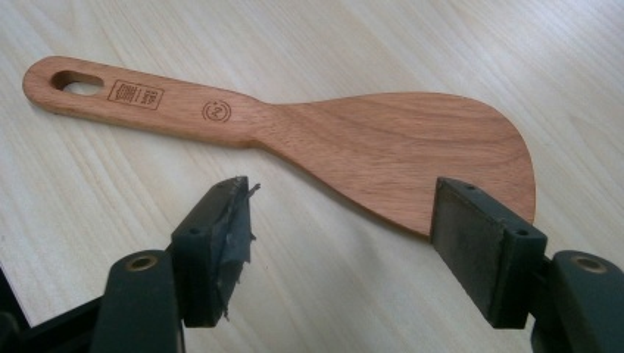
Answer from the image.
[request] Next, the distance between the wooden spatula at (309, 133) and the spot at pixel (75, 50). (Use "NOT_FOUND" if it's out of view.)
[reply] 4.5 in
